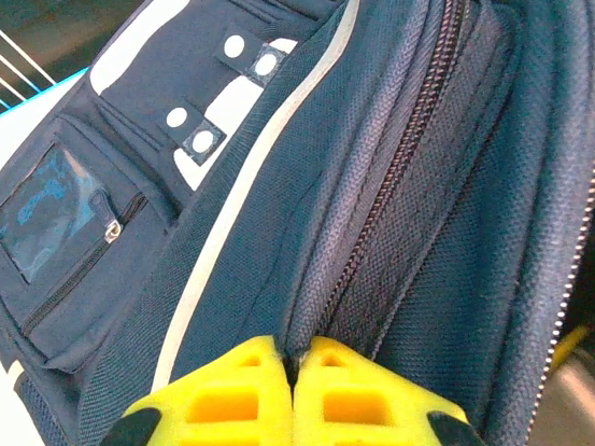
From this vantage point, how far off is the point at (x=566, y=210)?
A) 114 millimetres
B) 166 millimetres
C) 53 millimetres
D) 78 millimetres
D)
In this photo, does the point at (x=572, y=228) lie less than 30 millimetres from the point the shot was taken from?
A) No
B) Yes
A)
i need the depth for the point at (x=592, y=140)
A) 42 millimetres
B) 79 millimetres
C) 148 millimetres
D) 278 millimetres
B)
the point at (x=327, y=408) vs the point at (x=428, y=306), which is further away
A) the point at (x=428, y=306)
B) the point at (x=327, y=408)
A)
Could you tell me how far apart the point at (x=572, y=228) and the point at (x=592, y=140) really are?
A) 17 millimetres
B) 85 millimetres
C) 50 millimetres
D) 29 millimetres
A)
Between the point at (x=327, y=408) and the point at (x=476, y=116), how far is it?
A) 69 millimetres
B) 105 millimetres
A)
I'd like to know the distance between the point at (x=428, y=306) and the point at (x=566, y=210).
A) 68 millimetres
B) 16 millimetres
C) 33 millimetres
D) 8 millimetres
C)
